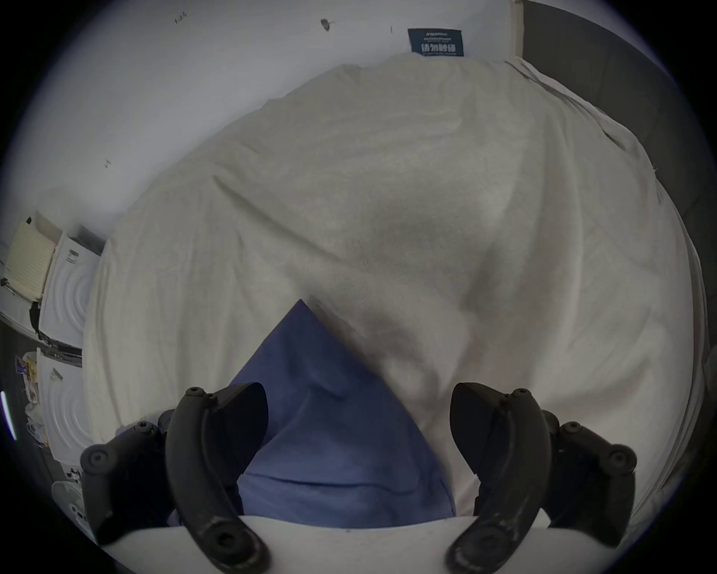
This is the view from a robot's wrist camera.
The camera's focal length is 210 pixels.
Question: Measure the straight-line distance from the spot at (369, 365) to the spot at (385, 266). Use centimeters.
Answer: 6.8 cm.

Question: Judge whether the spot at (385, 266) lies more than 23 cm away from the camera.
Answer: No.

Question: How far does the camera sit from the spot at (312, 289) in centimeters?
Answer: 15.4 cm.

Question: how far between the spot at (336, 398) and the spot at (301, 336)
Use centimeters.
Answer: 4.7 cm.

Question: Checking: how far is the spot at (330, 413) from my camera right now in centimeters?
Answer: 11.6 cm.

Question: Checking: how far is the spot at (369, 365) from my camera right now in centimeters?
Answer: 12.4 cm.

Question: The spot at (240, 253) and the spot at (336, 398): which one is nearer to the camera?
Answer: The spot at (336, 398).

